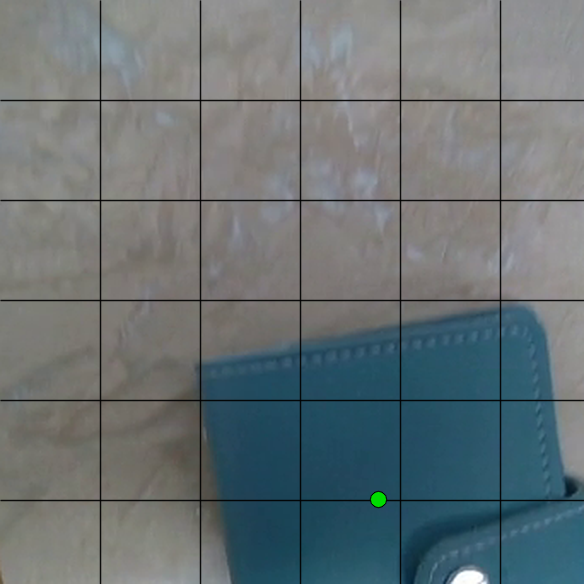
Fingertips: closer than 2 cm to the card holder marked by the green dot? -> No
